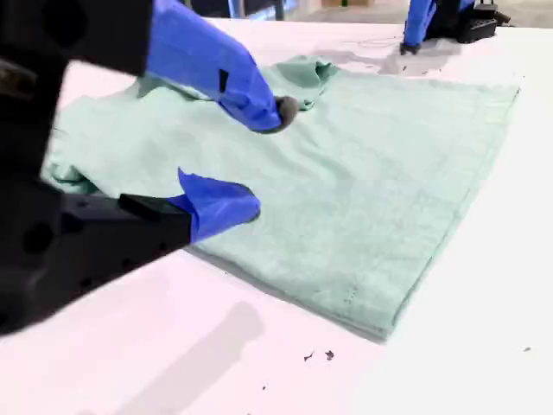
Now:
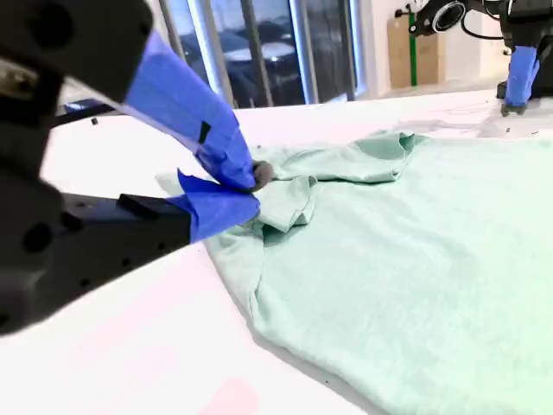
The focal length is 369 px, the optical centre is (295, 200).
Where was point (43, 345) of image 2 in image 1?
out of view
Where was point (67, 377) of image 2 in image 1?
out of view
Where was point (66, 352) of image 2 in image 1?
out of view
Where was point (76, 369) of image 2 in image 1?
out of view
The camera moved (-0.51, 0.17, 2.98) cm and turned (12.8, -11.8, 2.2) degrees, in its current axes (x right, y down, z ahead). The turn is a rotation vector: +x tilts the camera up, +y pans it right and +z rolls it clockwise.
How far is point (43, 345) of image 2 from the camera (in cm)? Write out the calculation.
Match in image 1: out of view, so can't triangulate
Estimated depth ≈ 17.3 cm
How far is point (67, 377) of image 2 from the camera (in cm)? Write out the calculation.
Match in image 1: out of view, so can't triangulate
Estimated depth ≈ 15.2 cm
